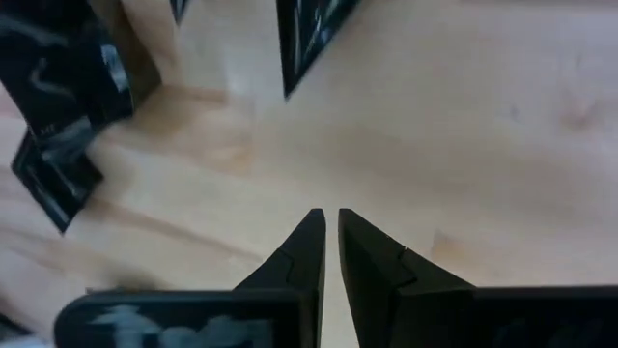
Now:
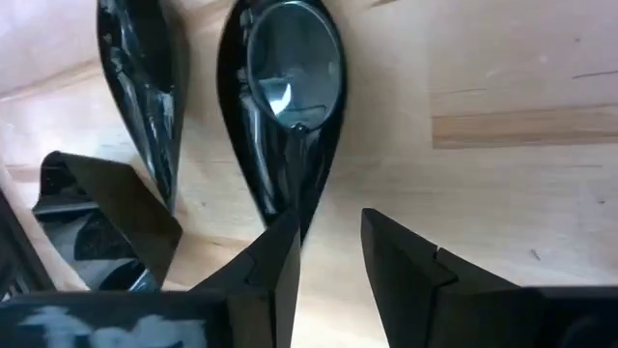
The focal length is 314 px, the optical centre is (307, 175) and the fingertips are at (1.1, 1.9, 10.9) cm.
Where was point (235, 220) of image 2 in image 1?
[231, 68]
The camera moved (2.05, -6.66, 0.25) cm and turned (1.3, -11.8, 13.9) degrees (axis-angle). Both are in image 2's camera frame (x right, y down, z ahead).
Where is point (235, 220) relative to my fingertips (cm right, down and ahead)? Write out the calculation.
Same point in image 1: (231, 68)
Lens distortion: small
With the camera's turn undone = (231, 68) rotated by (-1.3, 11.8, -13.9) degrees = (275, 92)
Shift in y = 92 - 220 = -128 px
Pixels from centre = 92 - 175 = -83 px
Depth = (focal length * move down - pixels from centre * move ahead) / shift = (314 * (-6.66) - (-83) * 0.25) / (-128) = (-2091.24 - (-20.75)) / (-128) = -2070.49 / (-128) = 16.2 cm
Right of the camera = (x - centre x) * depth / focal length = (235 - 307) * 16.2 / 314 = -3.7 cm
Down from the camera = (y - centre y) * depth / focal length = (220 - 175) * 16.2 / 314 = 2.3 cm
Offset = (right, down, depth) - fingertips = (-3.7, 2.3, 16.2) - (1.1, 1.9, 10.9) = (-4.8, 0.4, 5.3) cm
Between the fingers? no
